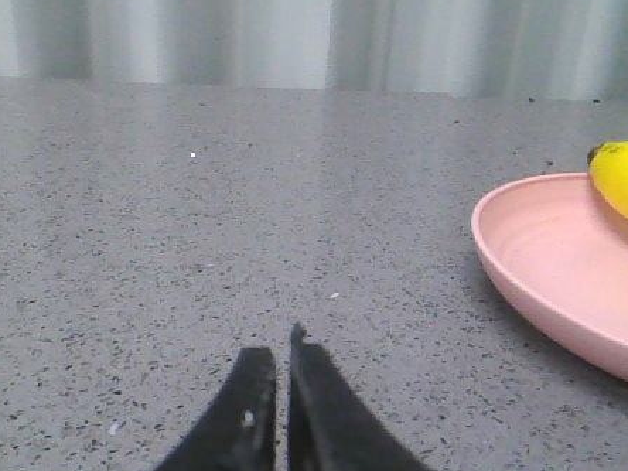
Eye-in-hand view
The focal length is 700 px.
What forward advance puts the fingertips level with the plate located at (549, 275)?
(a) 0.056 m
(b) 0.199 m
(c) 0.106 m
(b) 0.199 m
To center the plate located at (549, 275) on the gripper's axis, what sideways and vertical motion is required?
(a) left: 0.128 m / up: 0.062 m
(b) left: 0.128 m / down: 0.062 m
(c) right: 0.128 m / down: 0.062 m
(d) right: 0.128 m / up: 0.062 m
(c) right: 0.128 m / down: 0.062 m
